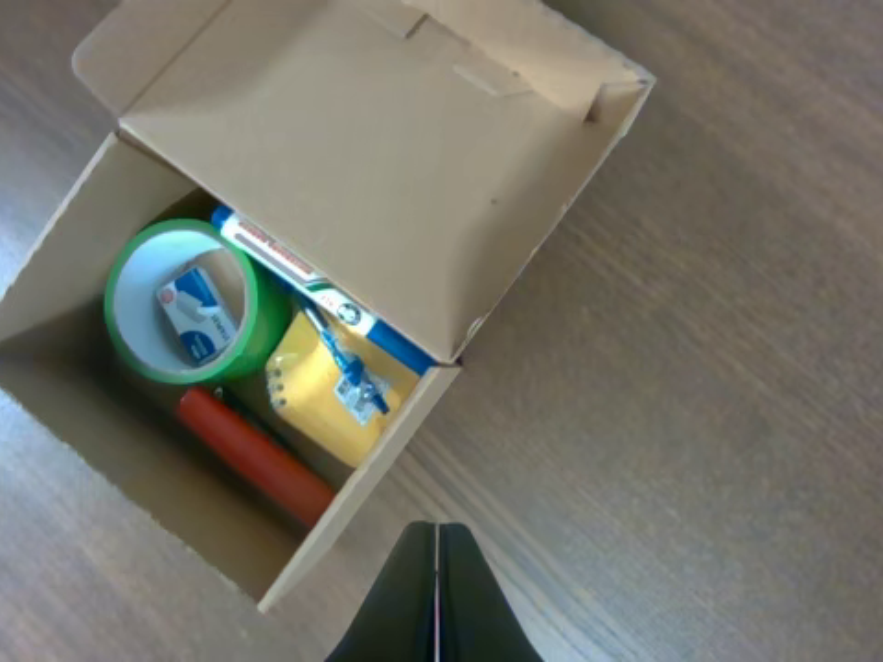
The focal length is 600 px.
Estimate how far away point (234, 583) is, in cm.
26.2
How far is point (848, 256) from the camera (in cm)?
32.7
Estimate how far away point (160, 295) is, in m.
0.36
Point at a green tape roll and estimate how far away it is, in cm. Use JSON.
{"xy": [173, 241], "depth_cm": 33.7}
